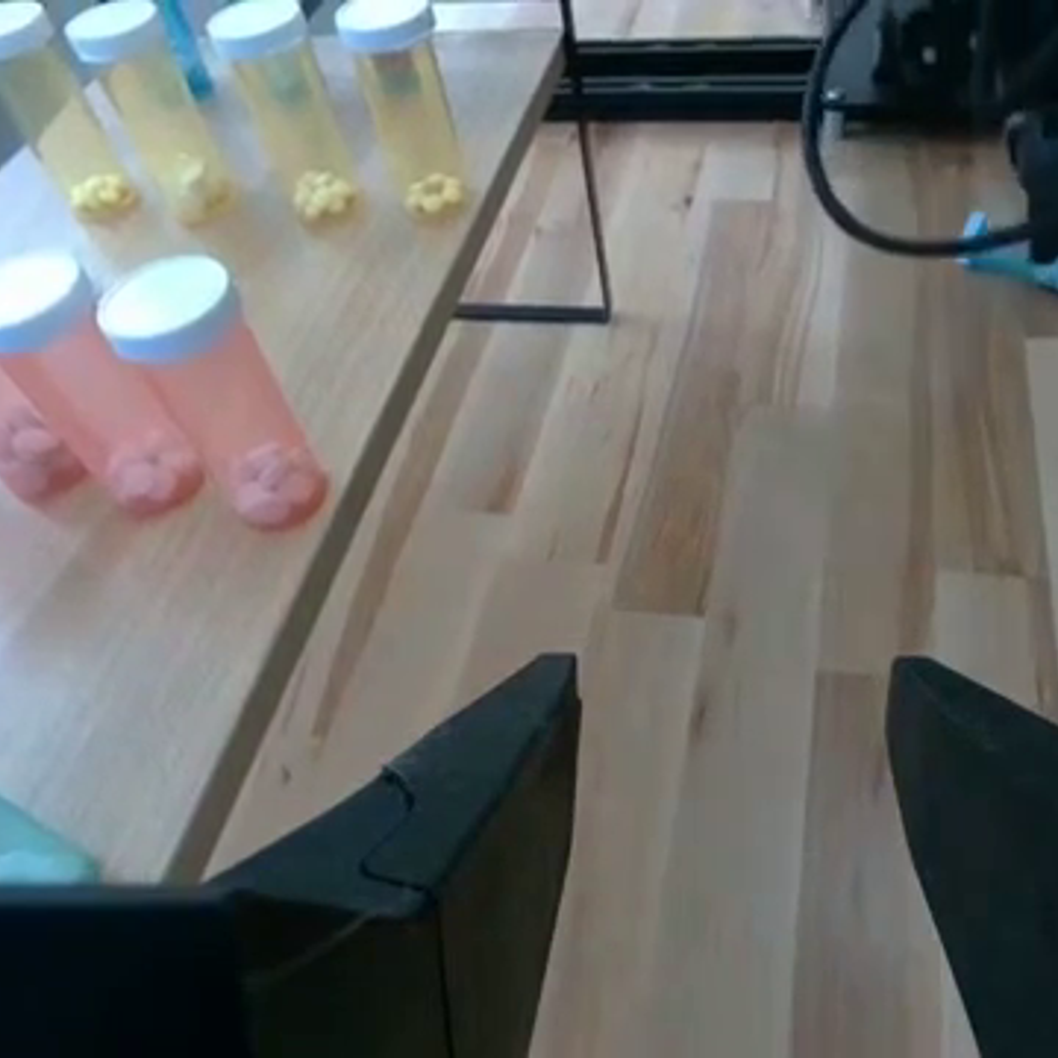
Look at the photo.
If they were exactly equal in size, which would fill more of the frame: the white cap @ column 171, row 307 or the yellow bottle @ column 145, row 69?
the white cap
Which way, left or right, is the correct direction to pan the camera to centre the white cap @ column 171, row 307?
left
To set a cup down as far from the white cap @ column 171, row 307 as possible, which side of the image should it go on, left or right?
right
